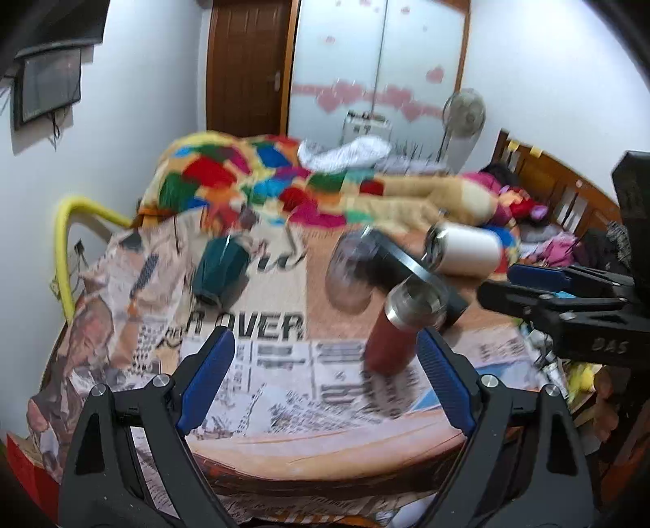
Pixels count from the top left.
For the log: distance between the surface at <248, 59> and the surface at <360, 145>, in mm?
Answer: about 2058 millimeters
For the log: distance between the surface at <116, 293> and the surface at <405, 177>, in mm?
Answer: about 890 millimeters
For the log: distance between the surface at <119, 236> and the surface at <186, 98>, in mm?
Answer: about 2128 millimeters
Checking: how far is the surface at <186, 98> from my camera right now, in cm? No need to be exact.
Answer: about 180 centimeters
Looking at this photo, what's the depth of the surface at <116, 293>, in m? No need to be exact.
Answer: about 0.36 meters
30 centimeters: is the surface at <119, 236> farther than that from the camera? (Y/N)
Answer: Y
